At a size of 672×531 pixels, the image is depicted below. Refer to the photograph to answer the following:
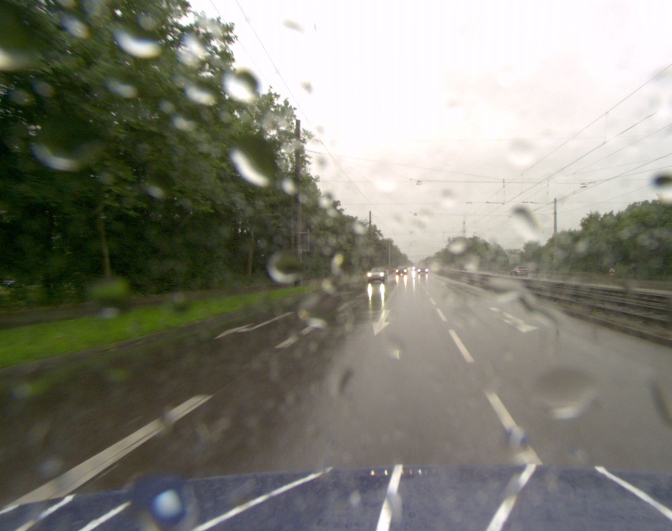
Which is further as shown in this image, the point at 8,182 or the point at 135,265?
the point at 135,265

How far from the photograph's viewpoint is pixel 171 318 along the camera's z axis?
41.5ft

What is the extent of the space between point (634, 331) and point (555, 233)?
6625 cm

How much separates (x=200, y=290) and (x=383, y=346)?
820 inches

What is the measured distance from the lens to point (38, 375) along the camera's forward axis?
25.3ft

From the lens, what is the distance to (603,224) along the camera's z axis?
44583 millimetres

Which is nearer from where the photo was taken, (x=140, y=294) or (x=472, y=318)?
(x=472, y=318)

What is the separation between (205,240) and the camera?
26072mm

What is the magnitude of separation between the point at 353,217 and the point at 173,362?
6014 cm

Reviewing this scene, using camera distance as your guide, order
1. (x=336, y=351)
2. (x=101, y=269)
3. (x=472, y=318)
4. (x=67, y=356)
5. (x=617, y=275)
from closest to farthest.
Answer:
(x=336, y=351) < (x=67, y=356) < (x=472, y=318) < (x=101, y=269) < (x=617, y=275)

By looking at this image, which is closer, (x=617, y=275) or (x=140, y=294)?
(x=140, y=294)

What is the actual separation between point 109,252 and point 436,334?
18398 millimetres

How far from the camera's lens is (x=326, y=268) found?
47601 mm

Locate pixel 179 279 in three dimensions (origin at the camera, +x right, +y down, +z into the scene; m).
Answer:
(-8.52, 0.79, 24.04)

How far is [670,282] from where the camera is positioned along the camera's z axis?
92.0 ft

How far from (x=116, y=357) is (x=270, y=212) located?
84.7 ft

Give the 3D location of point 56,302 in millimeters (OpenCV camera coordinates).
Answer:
(-10917, 1489, 17887)

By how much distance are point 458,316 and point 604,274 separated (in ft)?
142

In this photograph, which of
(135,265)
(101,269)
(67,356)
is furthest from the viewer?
(135,265)

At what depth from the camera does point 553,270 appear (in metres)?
58.1

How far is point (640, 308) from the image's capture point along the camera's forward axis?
12.0m

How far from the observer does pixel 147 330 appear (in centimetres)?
1084

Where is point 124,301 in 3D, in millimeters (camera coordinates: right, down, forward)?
(-9646, 1706, 20507)
